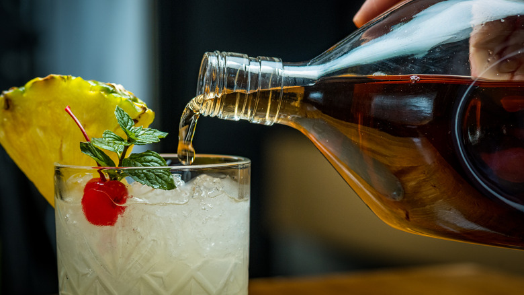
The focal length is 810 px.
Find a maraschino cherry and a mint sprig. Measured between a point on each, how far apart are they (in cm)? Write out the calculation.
Maraschino cherry: pixel (102, 194), depth ≈ 32.4 cm
Mint sprig: pixel (133, 158), depth ≈ 33.5 cm
Difference in the image plane ≈ 1.8 cm
Depth difference = 33.5 - 32.4 = 1.1 cm
Straight-line distance = √(difference in the image plane² + depth difference²) = √(1.8² + 1.1²) = 2.1 cm
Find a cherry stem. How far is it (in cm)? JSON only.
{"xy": [85, 137], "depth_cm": 34.5}
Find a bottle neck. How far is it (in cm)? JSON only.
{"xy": [246, 86], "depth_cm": 35.9}
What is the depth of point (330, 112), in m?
0.36
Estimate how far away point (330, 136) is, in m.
0.37
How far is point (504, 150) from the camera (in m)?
0.34
